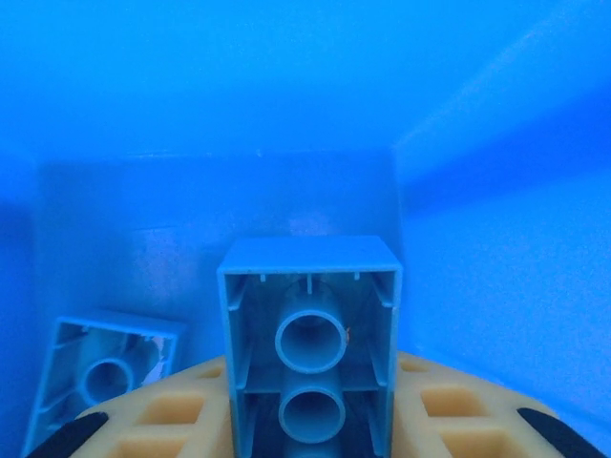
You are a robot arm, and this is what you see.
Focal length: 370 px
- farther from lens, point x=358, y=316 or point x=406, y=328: Point x=406, y=328
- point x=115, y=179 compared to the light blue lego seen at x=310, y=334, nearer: The light blue lego seen at x=310, y=334
